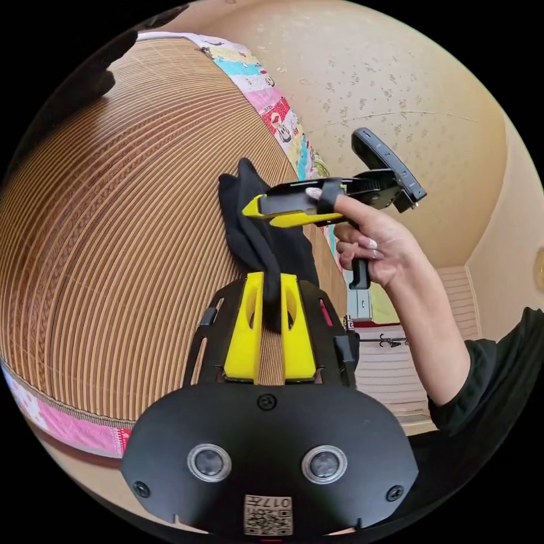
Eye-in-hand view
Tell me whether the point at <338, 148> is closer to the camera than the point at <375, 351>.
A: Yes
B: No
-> A
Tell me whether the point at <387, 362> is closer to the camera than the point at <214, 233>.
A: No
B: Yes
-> A
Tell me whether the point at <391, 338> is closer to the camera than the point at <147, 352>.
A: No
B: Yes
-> A
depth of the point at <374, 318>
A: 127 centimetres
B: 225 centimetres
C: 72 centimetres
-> B
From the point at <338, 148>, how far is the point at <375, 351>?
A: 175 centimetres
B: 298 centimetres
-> B
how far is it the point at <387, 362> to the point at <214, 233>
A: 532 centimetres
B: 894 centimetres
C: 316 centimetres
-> C
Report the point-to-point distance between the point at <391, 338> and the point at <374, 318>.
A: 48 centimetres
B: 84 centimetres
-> A
